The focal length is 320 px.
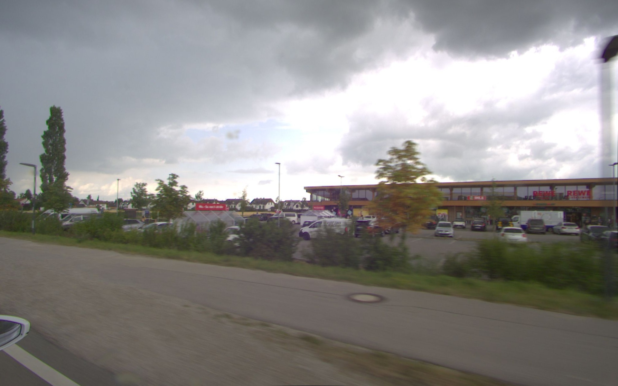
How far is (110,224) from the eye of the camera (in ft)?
64.0

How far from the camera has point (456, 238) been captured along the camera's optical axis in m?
29.9

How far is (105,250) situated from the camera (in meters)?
12.1

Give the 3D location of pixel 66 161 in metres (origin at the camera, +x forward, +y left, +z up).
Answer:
(50.44, 38.76, 5.74)

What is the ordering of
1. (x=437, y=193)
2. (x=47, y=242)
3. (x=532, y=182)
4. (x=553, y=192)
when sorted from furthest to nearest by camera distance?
(x=532, y=182), (x=553, y=192), (x=47, y=242), (x=437, y=193)

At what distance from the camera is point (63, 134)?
5058 cm

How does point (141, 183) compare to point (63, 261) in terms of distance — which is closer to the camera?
point (63, 261)

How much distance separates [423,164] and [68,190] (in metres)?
29.8

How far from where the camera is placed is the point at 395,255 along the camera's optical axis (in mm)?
11186

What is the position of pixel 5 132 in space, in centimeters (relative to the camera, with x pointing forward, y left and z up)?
(4503, 4335, 909)

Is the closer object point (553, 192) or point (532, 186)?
point (553, 192)

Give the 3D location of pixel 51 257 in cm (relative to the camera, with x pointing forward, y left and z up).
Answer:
(1006, 821, -180)

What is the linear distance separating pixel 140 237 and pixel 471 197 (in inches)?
2212

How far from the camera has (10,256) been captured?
10137 mm

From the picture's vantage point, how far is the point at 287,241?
14278 millimetres

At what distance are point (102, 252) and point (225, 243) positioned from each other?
16.4ft

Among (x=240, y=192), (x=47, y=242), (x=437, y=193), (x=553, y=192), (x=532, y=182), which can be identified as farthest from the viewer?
(x=532, y=182)

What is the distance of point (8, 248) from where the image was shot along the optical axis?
1233cm

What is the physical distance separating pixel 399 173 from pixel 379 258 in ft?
11.0

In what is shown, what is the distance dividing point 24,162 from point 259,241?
15416 mm

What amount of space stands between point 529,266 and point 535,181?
6132 centimetres

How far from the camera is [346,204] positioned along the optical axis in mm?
35455
